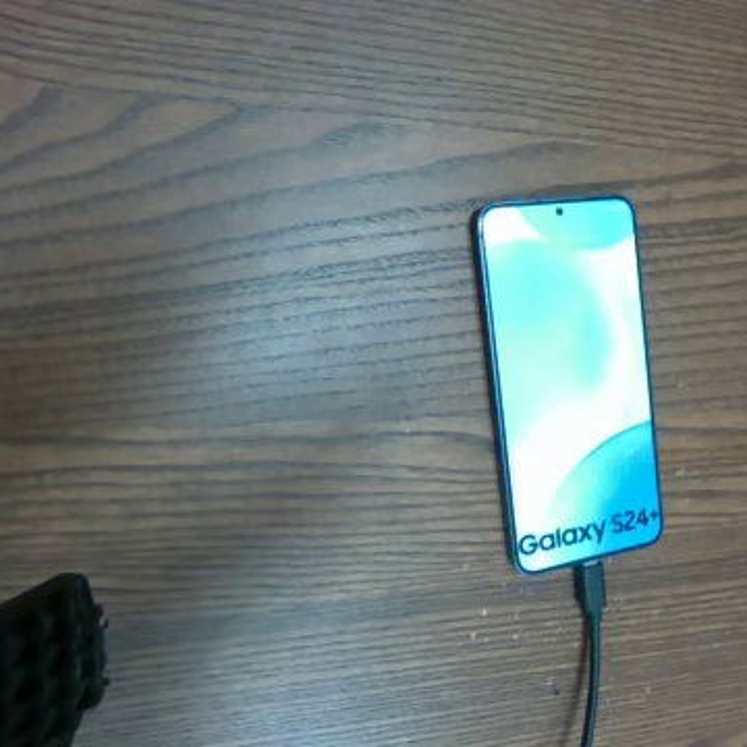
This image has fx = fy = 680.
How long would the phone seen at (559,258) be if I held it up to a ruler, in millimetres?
~155 millimetres

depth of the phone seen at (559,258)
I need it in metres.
~0.282 metres

